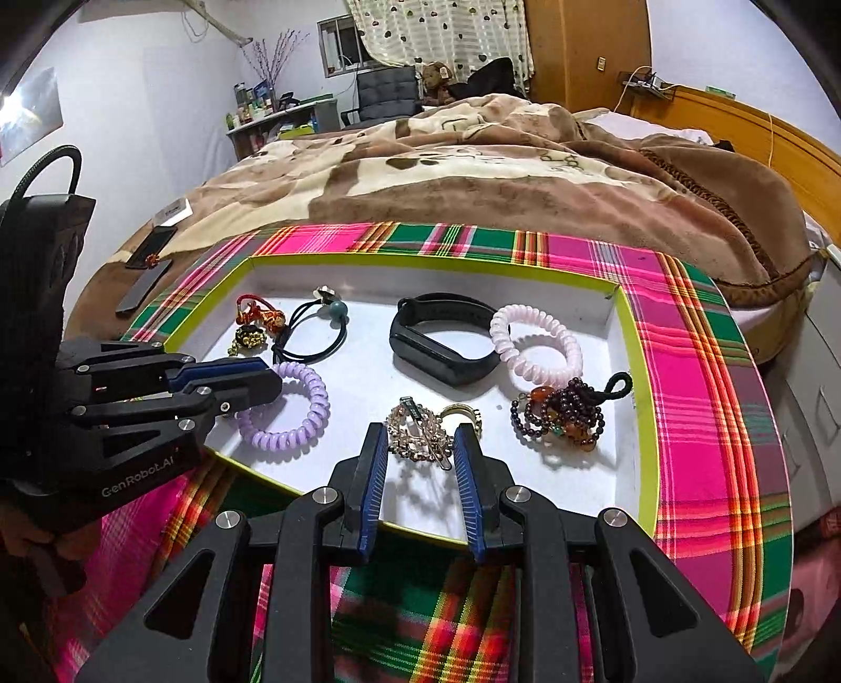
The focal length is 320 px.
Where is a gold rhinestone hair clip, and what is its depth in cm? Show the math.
Pixel: (420, 433)
Edges: (413, 461), (428, 408)
Apparent size = sqrt((428 - 413)^2 + (461 - 408)^2) = 55 px
Physical size ≈ 2.3 cm
Distance from the camera = focal length * physical size / apparent size = 320 * 2.3 / 55 = 13.4 cm
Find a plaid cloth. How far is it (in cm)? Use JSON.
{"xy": [693, 368], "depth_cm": 15.2}
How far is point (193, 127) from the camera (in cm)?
132.2
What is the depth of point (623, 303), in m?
0.15
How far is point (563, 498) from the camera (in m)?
0.12
